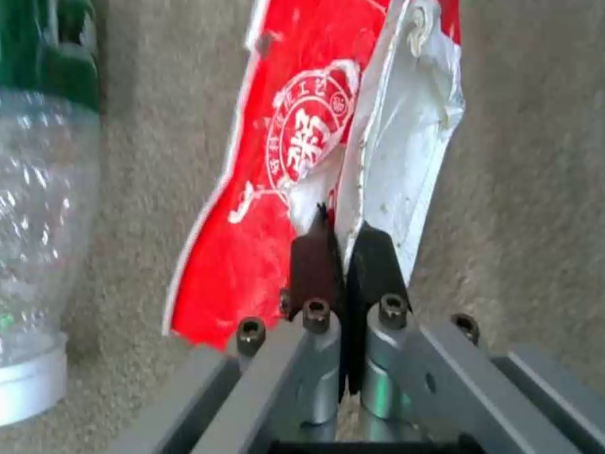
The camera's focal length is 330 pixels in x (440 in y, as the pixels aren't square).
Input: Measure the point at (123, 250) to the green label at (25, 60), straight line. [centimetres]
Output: Close to 7.3 cm.
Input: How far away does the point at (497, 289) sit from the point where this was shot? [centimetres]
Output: Depth: 17.6 cm.
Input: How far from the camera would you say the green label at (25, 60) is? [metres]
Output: Estimated at 0.124 m.
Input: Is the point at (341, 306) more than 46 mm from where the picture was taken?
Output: yes
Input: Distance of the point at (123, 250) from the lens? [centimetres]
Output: 16.8 cm from the camera.
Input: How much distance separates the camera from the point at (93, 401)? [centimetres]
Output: I'd say 16.6 cm.
